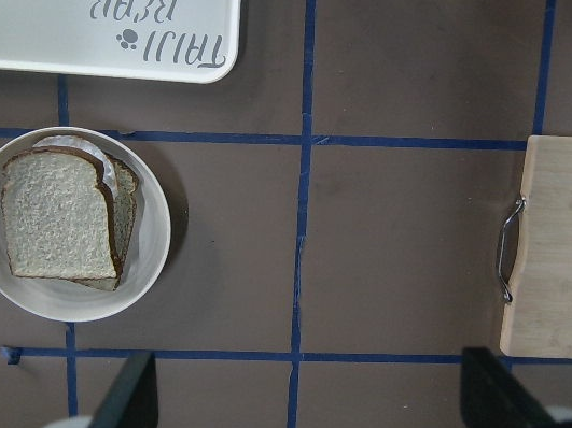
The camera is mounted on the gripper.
(1) Is it false that the plate near [56, 299] sits left of the photo's centre?
Solution: No
(2) If the plate near [56, 299] were pushed a little toward the left edge of the frame, would it get farther from the centre?
Solution: Yes
